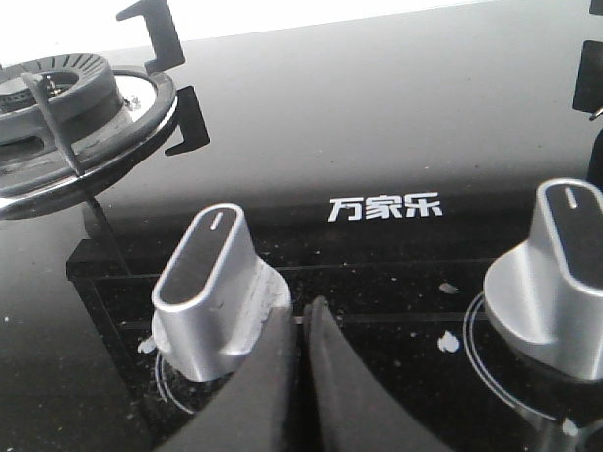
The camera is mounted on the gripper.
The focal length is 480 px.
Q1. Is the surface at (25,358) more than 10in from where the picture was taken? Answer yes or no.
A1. no

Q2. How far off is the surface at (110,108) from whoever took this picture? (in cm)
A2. 31.2cm

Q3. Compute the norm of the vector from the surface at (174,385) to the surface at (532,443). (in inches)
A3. 4.0in

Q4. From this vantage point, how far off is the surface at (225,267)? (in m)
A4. 0.134m

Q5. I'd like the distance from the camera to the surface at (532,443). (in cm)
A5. 12.5cm

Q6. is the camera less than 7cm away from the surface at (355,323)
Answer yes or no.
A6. no

